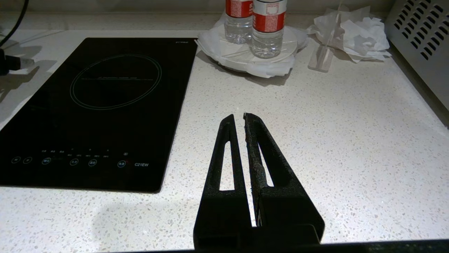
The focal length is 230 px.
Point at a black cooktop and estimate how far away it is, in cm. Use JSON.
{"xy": [86, 138], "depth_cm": 37.9}
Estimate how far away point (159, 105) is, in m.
0.426
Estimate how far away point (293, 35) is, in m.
0.514
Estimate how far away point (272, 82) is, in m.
0.473
